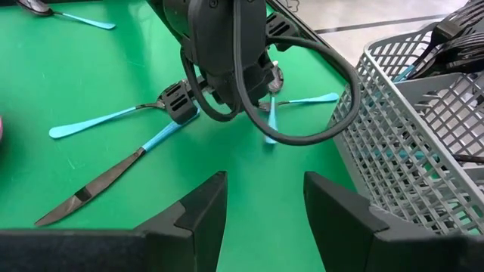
Prompt: How much farther forward along the tool axis is the grey basket at <417, 123> than the fingertips (centimetres)? No need to be exact.
Response: Around 11 centimeters.

Prompt: Would the light-blue utensil handle at <61, 131> remain out ahead of the end effector after it moves 50 centimeters forward? Reply YES or NO.
Response: NO.

Prompt: Horizontal alignment with the light-blue utensil handle at <61, 131> requires moving which way, left or right?
Response: Left.

Prompt: lateral delta fingertips to the grey basket at <417, 123>
Report lengths in centimetres. No need to be exact.
Response: Right 14 centimeters.

